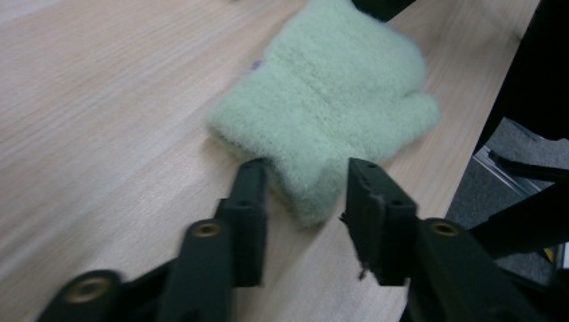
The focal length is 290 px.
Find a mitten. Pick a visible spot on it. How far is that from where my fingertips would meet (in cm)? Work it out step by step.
Where the fingertips would meet: pixel (309, 180), depth ~ 11.4 cm
Mitten: pixel (329, 94), depth ~ 9.9 cm
Ahead = object depth - fingertip depth = 9.9 - 11.4 = -1.5 cm
Right of the fingertips ~ 0.6 cm
Down from the fingertips ~ -3.0 cm
Total distance = sqrt(ahead**2 + right**2 + down**2) = sqrt((-1.5)**2 + 0.6**2 + (-3.0)**2) = 3.4 cm
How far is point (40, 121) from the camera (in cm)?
10.3
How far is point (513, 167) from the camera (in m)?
1.156
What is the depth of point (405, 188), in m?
0.137
